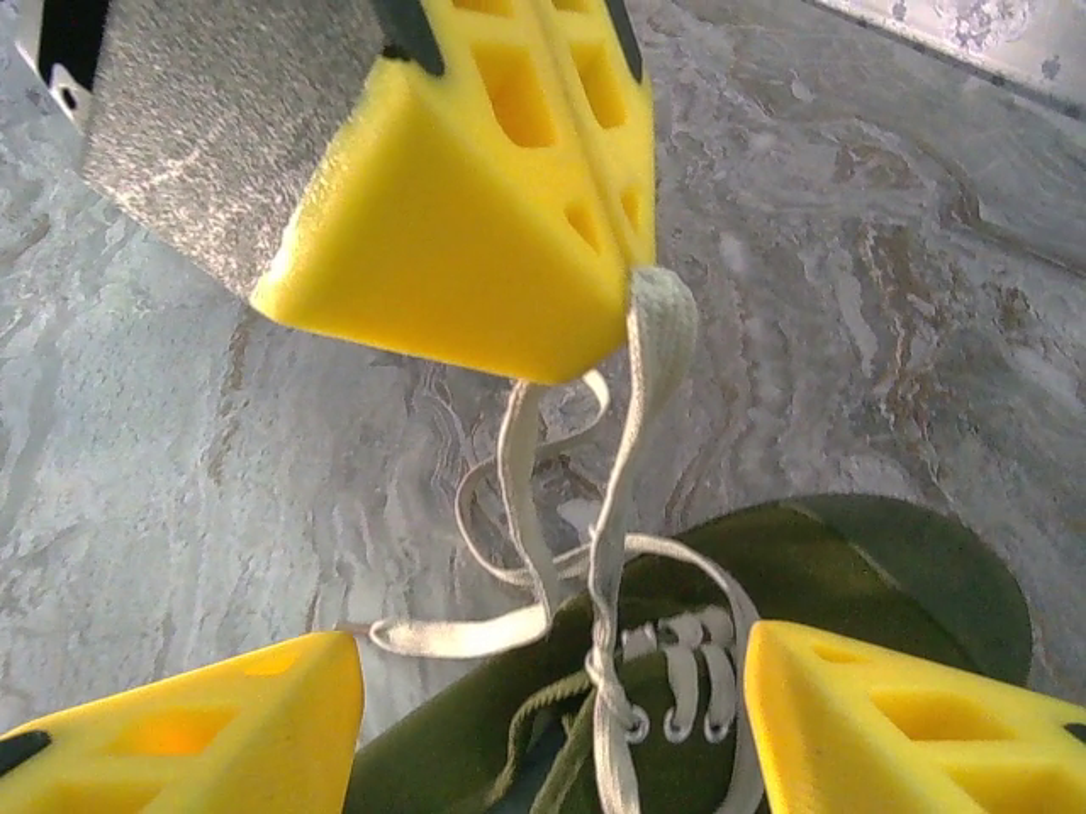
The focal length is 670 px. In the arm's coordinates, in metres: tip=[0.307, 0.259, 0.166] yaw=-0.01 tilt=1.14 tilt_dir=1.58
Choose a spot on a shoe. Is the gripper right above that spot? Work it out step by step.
Shoe: at (635, 724)
Where the gripper would land: (568, 777)
Error right in the image: about 0.016 m
Error up in the image: about 0.011 m
Image right, in the arm's axes = (cos(yaw), sin(yaw)) = (cos(-0.01), sin(-0.01)) = (1.000, -0.010)
Image up, in the arm's axes = (-sin(yaw), cos(yaw)) = (0.010, 1.000)
Move = error right * image right + error up * image up = 0.016 * (1.000, -0.010) + 0.011 * (0.010, 1.000) = (0.016, 0.011) m
New position = tip + move = (0.307, 0.259) + (0.016, 0.011) = (0.323, 0.270) m
Distance to move = sqrt(0.016^2 + 0.011^2) = 0.019 m
Lined up (within 0.02 m)? 0.019 < 0.02, so yes
